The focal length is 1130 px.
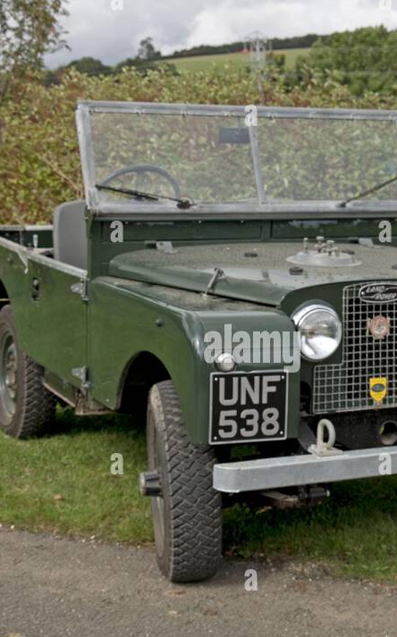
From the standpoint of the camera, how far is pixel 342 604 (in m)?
4.48

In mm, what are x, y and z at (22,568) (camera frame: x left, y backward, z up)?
(786, -5017, -1119)

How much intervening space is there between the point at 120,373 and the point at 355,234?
5.40 ft

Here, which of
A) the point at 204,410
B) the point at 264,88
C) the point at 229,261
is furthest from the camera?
the point at 264,88

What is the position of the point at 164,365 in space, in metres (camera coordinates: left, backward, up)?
(0.14, -4.73, -0.20)

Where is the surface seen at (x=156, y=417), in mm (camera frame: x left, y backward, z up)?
(180, -4782, -422)

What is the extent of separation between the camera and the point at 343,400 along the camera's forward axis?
4722 mm

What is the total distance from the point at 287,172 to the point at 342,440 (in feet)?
5.98

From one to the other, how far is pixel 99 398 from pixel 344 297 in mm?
1510

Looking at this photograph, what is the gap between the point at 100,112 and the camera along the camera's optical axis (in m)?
6.08

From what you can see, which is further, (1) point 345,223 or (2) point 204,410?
(1) point 345,223

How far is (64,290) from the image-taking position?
605 cm

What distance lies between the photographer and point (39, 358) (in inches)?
260

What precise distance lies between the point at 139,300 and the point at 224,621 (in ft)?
4.77

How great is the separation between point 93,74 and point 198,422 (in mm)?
9948

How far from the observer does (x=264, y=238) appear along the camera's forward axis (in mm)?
5947

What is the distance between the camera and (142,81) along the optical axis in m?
11.9

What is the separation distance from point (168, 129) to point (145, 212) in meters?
0.54

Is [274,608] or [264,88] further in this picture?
[264,88]

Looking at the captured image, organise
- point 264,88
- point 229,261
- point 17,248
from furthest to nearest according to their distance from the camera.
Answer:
point 264,88, point 17,248, point 229,261

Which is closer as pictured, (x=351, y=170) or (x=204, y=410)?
(x=204, y=410)

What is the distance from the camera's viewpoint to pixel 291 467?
4.31 meters

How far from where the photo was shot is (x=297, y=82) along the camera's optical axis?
1241 cm
